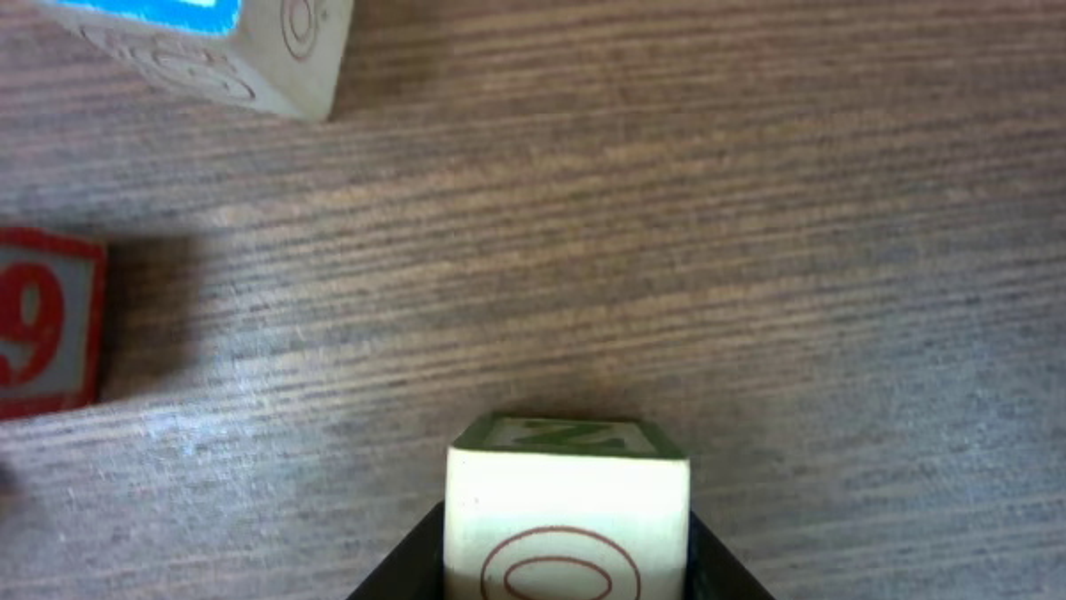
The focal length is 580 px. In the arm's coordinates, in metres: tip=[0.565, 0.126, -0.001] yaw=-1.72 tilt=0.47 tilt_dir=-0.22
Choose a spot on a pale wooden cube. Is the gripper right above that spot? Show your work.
Pale wooden cube: at (564, 489)
Spot straight below the gripper: (560, 529)
Offset right in the image ≈ -0.001 m
Offset up in the image ≈ 0.012 m
Image right, in the arm's axes = (cos(yaw), sin(yaw)) = (cos(-1.72), sin(-1.72)) = (-0.149, -0.989)
Image up, in the arm's axes = (-sin(yaw), cos(yaw)) = (0.989, -0.149)
Move = offset right · image right + offset up · image up = -0.001 · (-0.149, -0.989) + 0.012 · (0.989, -0.149) = (0.012, -0.001) m
Target = tip + move = (0.565, 0.126) + (0.012, -0.001) = (0.577, 0.125) m
Distance to move = √(0.012² + (-0.001)²) = 0.012 m
Lined up (within 0.02 m)? 0.012 < 0.02, so yes
